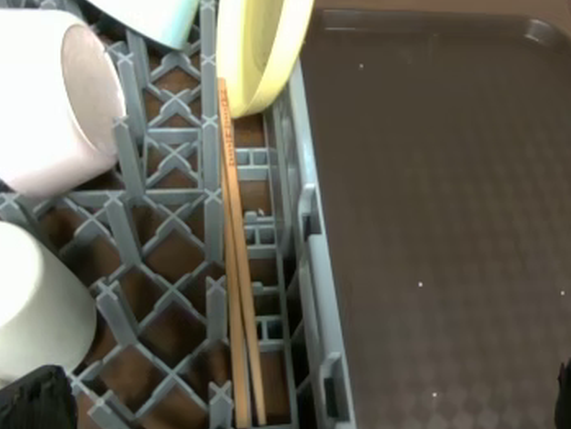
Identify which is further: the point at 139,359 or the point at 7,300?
the point at 139,359

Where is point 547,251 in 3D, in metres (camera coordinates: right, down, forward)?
(0.206, 0.029, 0.409)

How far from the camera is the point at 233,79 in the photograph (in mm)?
399

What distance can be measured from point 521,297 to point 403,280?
0.09 m

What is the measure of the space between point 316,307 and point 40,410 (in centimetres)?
18.7

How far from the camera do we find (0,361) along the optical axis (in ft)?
0.85

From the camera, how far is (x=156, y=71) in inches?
17.28

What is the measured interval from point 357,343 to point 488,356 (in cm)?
9.2

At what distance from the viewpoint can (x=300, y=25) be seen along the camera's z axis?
304mm

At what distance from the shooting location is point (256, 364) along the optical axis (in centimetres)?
32.4

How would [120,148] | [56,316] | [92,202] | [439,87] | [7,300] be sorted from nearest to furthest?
[7,300], [56,316], [120,148], [92,202], [439,87]

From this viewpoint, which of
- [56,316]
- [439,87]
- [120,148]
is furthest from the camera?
[439,87]

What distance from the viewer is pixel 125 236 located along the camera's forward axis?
0.32m

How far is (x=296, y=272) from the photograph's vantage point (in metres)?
0.33

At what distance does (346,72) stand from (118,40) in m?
0.20

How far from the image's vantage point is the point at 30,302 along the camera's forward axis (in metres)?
0.25

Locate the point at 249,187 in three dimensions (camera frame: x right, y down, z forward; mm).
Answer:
(-27, -21, 407)

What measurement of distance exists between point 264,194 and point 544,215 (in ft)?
0.75

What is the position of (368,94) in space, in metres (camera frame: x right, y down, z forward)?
(0.075, -0.108, 0.472)

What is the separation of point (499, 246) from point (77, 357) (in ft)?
1.00

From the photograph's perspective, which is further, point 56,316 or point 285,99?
point 285,99

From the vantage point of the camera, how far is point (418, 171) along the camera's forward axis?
435 millimetres

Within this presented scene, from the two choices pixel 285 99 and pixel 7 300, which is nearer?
pixel 7 300
